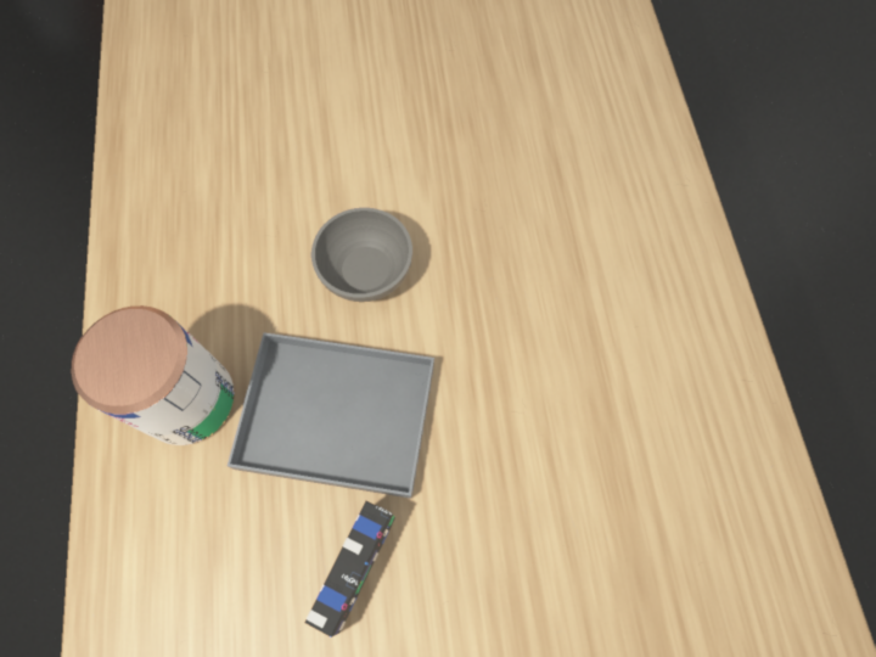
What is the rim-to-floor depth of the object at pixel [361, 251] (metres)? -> 0.031 meters
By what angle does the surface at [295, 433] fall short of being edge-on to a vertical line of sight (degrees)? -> 90 degrees
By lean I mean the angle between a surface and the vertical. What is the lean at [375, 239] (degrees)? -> 49 degrees
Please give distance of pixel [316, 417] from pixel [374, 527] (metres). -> 0.107 meters
